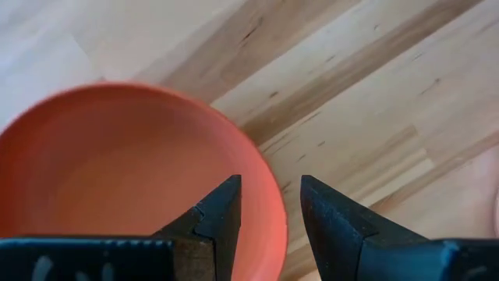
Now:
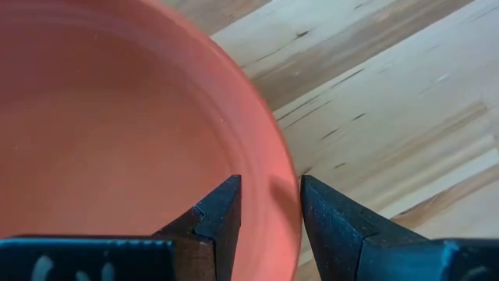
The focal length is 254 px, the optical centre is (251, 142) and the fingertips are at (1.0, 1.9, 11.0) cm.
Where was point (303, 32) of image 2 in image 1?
[274, 93]
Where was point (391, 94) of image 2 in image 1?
[342, 127]
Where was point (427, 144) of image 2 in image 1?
[376, 159]
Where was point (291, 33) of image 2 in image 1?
[266, 94]
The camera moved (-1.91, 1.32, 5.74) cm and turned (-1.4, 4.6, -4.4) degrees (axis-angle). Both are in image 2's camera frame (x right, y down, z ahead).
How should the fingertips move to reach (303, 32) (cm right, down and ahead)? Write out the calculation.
Match in image 1: (274, 93)
Lens distortion: small
Corrected for the turn = (274, 93) rotated by (1.4, -4.6, 4.4) degrees = (258, 88)
Parallax in y = 88 - 32 = 56 px
Pixels from centre = 88 - 142 = -54 px
Depth = (focal length * move down - pixels from centre * move ahead) / parallax = (254 * 1.32 - (-54) * 5.74) / 56 = (335.28 - (-309.96)) / 56 = 645.24 / 56 = 11.5 cm
Right of the camera = (x - centre x) * depth / focal length = (303 - 251) * 11.5 / 254 = 2.4 cm
Down from the camera = (y - centre y) * depth / focal length = (32 - 142) * 11.5 / 254 = -5.0 cm
From the fingertips = (right, down, depth) - fingertips = (2.4, -5.0, 11.5) - (1.0, 1.9, 11.0) = (1.4, -6.9, 0.5) cm
Is that point where the fingertips would close? no
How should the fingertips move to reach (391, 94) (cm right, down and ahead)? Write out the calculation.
Match in image 1: (342, 127)
Lens distortion: small
Corrected for the turn = (342, 127) rotated by (1.4, -4.6, 4.4) degrees = (321, 127)
Parallax in x = 321 - 391 = -70 px
Pixels from centre = 321 - 251 = 70 px
Depth = (focal length * move right - pixels from centre * move ahead) / parallax = (254 * (-1.91) - 70 * 5.74) / (-70) = (-485.14 - 401.8) / (-70) = -886.94 / (-70) = 12.7 cm
Right of the camera = (x - centre x) * depth / focal length = (391 - 251) * 12.7 / 254 = 7.0 cm
Down from the camera = (y - centre y) * depth / focal length = (94 - 142) * 12.7 / 254 = -2.4 cm
From the fingertips = (right, down, depth) - fingertips = (7.0, -2.4, 12.7) - (1.0, 1.9, 11.0) = (6.0, -4.3, 1.7) cm
Is that point where the fingertips would close? no
